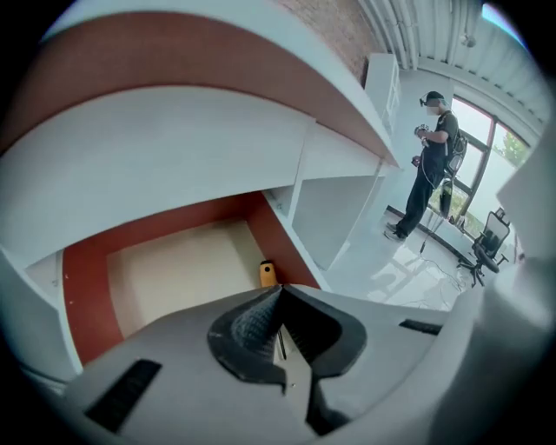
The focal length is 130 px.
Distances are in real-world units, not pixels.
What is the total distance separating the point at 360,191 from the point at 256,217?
544mm

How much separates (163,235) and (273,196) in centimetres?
20.0

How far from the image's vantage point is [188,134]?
6.4 centimetres

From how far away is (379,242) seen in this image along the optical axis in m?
1.23

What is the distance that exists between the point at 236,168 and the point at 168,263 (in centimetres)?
19.7

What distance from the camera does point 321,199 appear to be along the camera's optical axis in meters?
0.73

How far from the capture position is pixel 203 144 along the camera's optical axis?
75 mm

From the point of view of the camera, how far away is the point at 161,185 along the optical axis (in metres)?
0.07

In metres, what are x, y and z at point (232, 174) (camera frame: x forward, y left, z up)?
(0.103, 0.039, 0.039)

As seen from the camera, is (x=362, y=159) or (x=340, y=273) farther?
(x=340, y=273)

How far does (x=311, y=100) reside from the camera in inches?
2.83

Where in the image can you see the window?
[499,142]

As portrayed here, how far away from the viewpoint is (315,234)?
834 mm

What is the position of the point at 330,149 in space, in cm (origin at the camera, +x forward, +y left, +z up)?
(18.2, -7.9, 11.0)

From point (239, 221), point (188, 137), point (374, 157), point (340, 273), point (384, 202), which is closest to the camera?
point (188, 137)

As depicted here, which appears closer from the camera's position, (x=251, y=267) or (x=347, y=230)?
(x=251, y=267)

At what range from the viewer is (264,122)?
9.3cm

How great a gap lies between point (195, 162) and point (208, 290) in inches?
7.37
